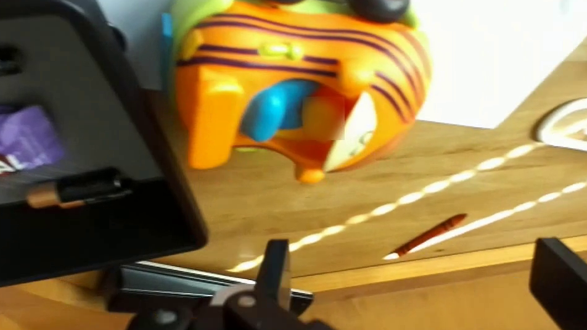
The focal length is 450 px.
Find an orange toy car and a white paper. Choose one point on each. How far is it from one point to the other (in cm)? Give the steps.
Orange toy car: at (299, 78), depth ≈ 17.9 cm
White paper: at (508, 20), depth ≈ 24.0 cm
Difference across the image ≈ 11.6 cm
Depth difference = 24.0 - 17.9 = 6.1 cm
Distance = sqrt(difference across the image^2 + depth difference^2) = sqrt(11.6^2 + 6.1^2) = 13.1 cm
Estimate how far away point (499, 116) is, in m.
0.313
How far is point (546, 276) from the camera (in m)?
0.150
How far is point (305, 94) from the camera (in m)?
0.191
